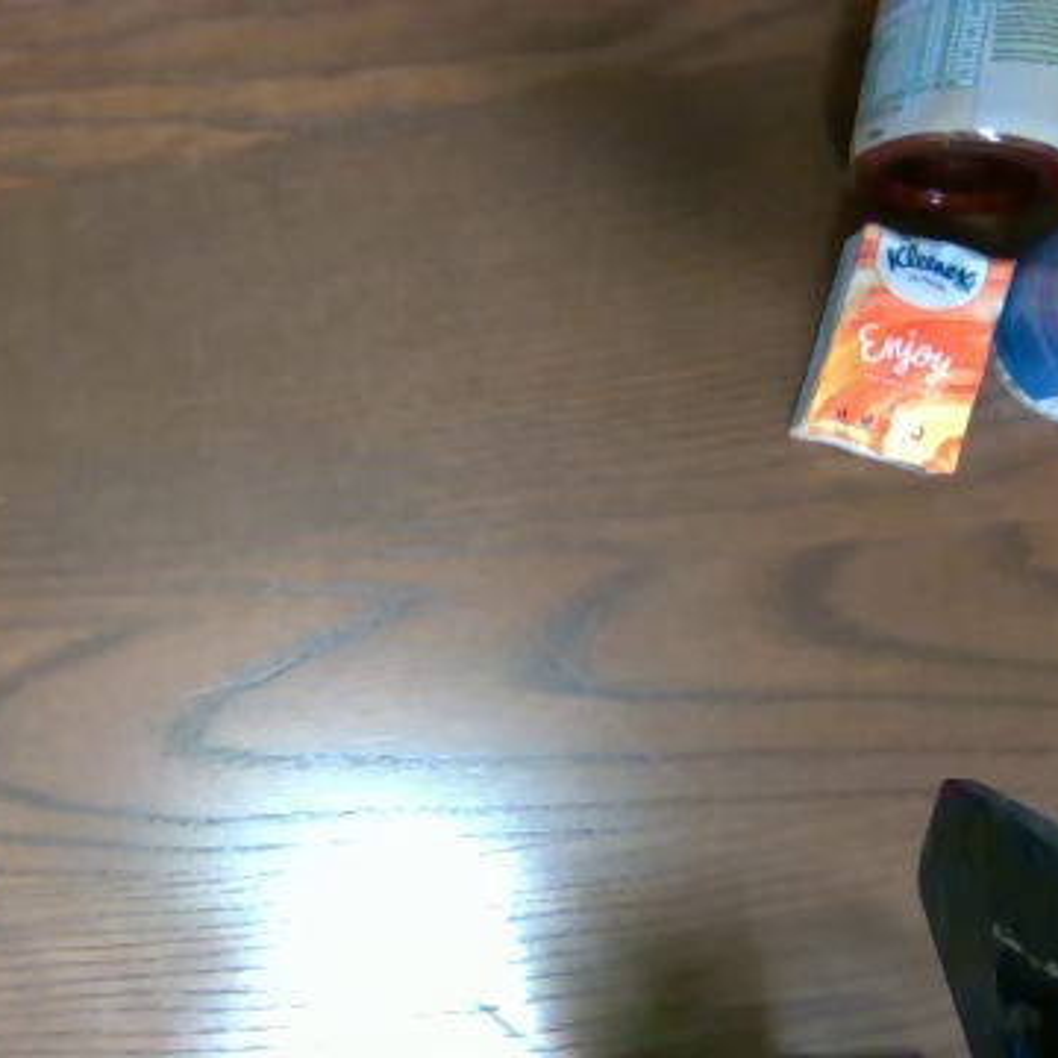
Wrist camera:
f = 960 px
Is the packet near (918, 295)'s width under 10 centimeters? Yes
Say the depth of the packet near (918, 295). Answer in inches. About 12.2 inches
